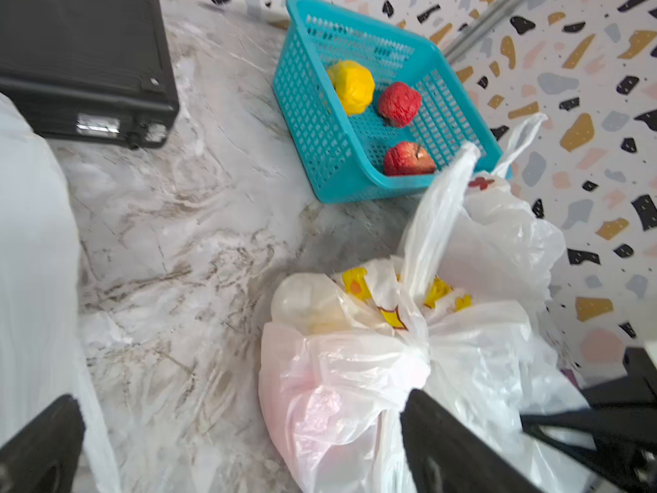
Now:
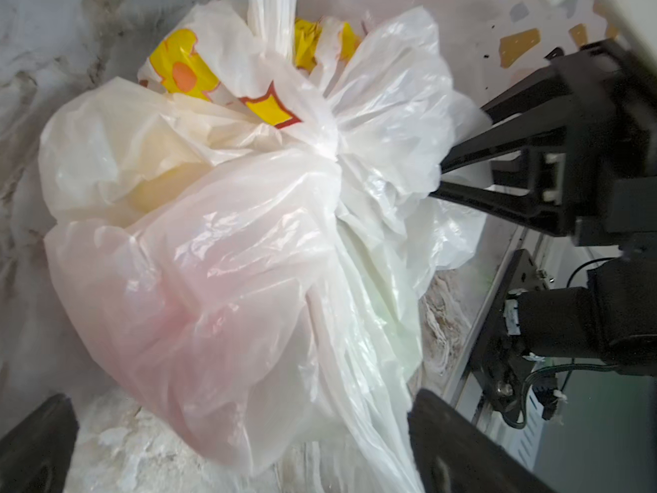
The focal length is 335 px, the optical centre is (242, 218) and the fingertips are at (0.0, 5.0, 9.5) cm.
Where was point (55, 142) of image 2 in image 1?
[287, 288]
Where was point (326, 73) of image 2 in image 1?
[435, 313]
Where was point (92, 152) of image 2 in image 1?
[301, 299]
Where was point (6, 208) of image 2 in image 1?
[251, 311]
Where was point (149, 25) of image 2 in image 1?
[327, 233]
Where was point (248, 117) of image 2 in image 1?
[379, 316]
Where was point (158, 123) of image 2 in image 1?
[335, 299]
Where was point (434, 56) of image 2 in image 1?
[508, 330]
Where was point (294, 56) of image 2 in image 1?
[424, 298]
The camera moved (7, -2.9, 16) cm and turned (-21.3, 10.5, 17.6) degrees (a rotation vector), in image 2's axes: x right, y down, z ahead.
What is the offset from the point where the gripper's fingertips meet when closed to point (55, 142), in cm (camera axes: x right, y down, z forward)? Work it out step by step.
Same point in image 1: (287, 288)
Lens distortion: small
Without the rotation = (287, 288) rotated by (21.3, -10.5, -17.6) degrees = (225, 156)
Shift in x = 225 − 55 = 170 px
Pixels from centre = 225 − 242 = -17 px
Depth = (focal length × move right − pixels from centre × move ahead) ÷ shift = (335 × 7 − (-17) × 16) ÷ 170 = (2345 − (-272)) ÷ 170 = 2617 ÷ 170 = 15.4 cm
Right of the camera ≈ -8.6 cm
Down from the camera ≈ -3.3 cm
Offset = (right, down, depth) − fingertips = (-8.6, -3.3, 15.4) − (0.0, 5.0, 9.5) = (-8.6, -8.3, 5.9) cm
Between the fingers? no
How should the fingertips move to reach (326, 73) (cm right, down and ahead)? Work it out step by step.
Same point in image 1: (435, 313)
Lens distortion: small, but non-square pixels can throw off triangulation
Depth by eye ≈ 14.7 cm
Right of the camera ≈ 3.7 cm
Down from the camera ≈ -5.9 cm
Offset = (right, down, depth) − fingertips = (3.7, -5.9, 14.7) − (0.0, 5.0, 9.5) = (3.7, -10.9, 5.2) cm
Between the fingers? no
